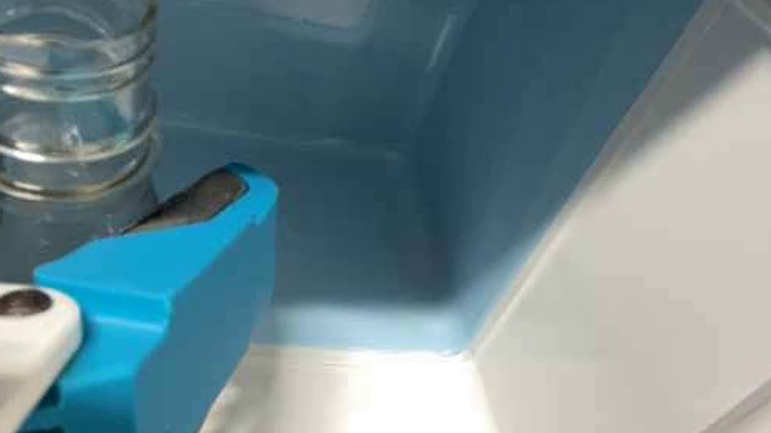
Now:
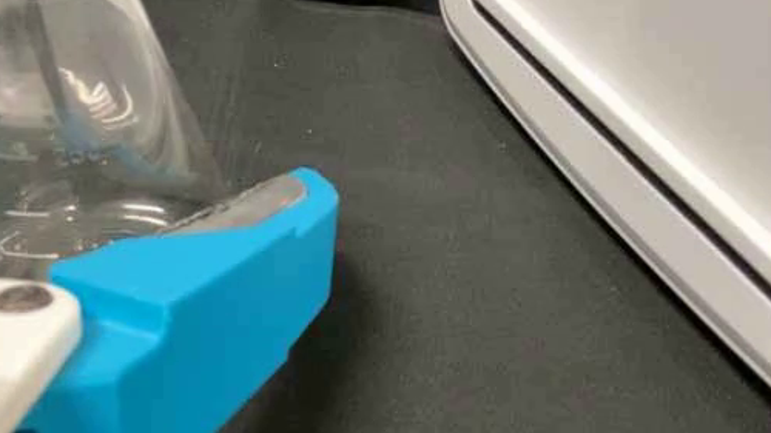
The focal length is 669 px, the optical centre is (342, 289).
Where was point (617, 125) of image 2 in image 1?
out of view
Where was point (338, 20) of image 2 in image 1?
out of view
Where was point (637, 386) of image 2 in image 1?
out of view
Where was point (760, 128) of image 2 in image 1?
out of view
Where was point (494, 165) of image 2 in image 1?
out of view
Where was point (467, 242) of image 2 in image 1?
out of view
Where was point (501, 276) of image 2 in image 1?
out of view
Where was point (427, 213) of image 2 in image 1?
out of view
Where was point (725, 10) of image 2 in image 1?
out of view
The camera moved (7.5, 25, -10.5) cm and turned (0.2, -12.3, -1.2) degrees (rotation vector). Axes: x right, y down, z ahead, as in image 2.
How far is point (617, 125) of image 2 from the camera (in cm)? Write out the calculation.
In image 1: out of view, so can't triangulate
Depth ≈ 21.9 cm
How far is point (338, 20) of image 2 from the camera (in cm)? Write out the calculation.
In image 1: out of view, so can't triangulate
Depth ≈ 31.2 cm
